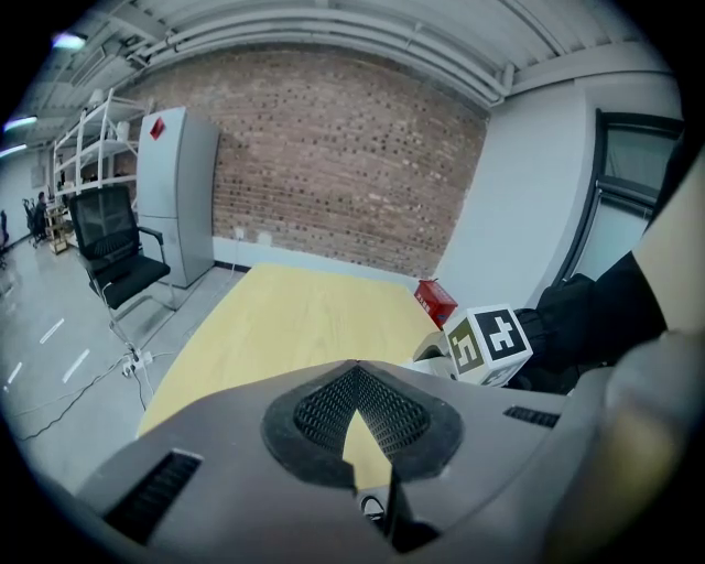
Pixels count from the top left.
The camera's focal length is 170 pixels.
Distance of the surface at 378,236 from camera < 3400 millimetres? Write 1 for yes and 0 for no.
1
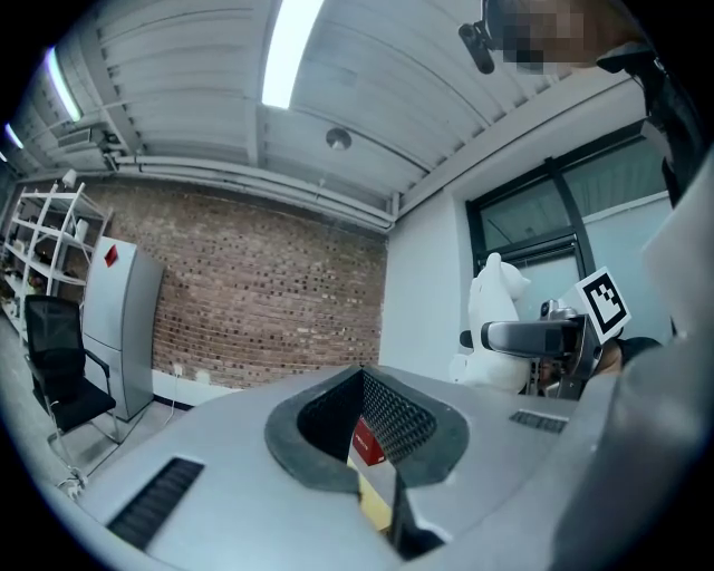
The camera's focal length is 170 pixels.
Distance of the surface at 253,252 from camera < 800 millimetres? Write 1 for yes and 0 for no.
0
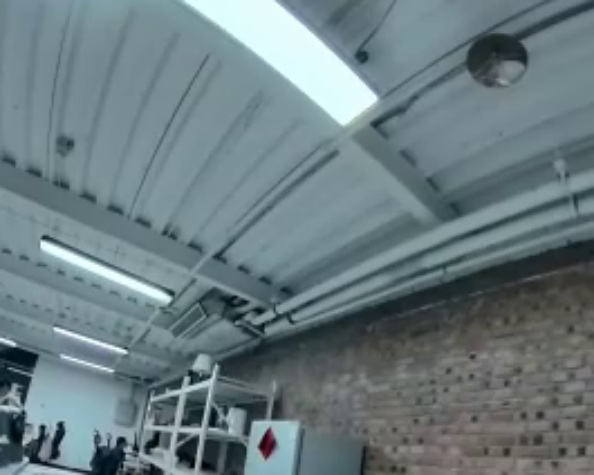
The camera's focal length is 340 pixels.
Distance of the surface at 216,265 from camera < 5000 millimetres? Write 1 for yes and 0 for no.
1
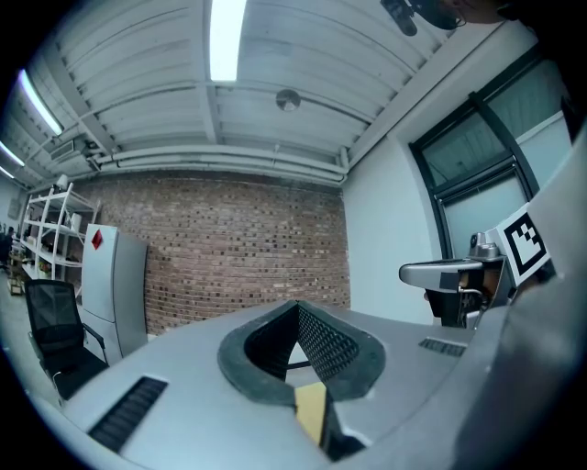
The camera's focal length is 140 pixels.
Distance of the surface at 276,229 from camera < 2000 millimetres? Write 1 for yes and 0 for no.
1
